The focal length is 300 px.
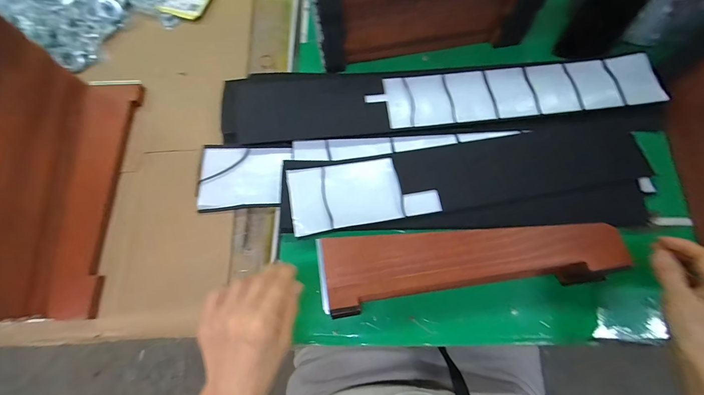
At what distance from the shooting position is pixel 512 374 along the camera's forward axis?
0.462 meters

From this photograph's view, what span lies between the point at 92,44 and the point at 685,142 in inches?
37.18

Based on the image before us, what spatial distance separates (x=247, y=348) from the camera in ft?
0.798

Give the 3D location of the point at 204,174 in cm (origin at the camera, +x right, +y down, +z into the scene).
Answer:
(-21.3, -3.4, 42.9)

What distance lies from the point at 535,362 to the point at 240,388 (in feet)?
1.594

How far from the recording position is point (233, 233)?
412 millimetres

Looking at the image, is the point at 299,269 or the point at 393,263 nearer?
the point at 393,263

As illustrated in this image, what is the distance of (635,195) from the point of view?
419 millimetres

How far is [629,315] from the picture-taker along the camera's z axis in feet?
1.292

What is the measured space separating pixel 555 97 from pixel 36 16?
837mm

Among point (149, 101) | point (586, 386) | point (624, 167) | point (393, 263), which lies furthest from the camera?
point (586, 386)

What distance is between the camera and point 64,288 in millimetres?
389

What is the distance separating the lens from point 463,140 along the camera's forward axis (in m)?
0.449

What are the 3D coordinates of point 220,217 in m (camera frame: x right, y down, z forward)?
(-0.184, 0.028, 0.416)

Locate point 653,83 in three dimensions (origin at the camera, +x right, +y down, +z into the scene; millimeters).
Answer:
(470, -177, 464)

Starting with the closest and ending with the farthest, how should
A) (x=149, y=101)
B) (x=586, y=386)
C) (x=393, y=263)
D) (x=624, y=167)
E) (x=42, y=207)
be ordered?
(x=393, y=263)
(x=42, y=207)
(x=624, y=167)
(x=149, y=101)
(x=586, y=386)

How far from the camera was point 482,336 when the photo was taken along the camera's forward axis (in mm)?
385

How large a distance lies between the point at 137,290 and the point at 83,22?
0.468 metres

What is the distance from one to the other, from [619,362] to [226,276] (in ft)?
3.811

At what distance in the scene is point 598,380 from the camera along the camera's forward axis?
3.003 ft

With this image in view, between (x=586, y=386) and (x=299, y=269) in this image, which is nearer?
(x=299, y=269)

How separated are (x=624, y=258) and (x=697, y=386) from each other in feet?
0.396
